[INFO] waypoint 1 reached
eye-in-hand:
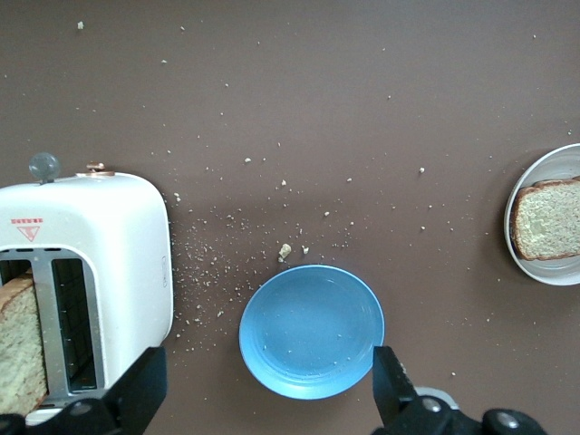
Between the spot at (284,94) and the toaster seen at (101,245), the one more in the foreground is the toaster seen at (101,245).
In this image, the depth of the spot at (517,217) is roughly 18 inches.
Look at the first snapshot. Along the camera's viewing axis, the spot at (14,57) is 16 inches out.
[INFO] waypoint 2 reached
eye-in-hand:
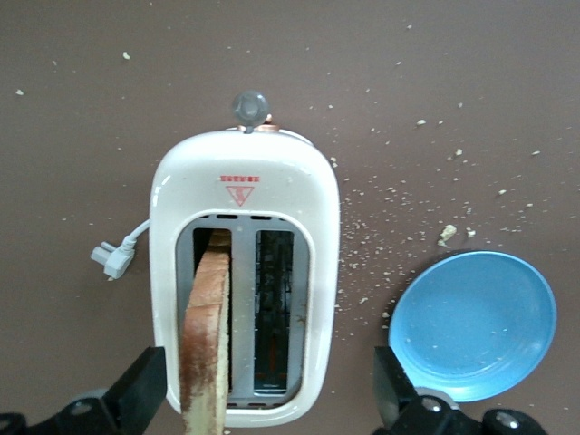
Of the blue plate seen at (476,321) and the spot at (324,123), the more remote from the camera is the blue plate seen at (476,321).
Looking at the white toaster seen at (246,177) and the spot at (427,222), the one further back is the spot at (427,222).
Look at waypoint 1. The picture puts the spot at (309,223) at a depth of 18 inches.
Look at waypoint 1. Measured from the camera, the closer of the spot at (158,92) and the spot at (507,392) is the spot at (158,92).
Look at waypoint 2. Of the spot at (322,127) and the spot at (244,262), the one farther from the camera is the spot at (322,127).
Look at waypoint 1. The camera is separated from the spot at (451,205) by 19 inches.
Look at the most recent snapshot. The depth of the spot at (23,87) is 14 inches.
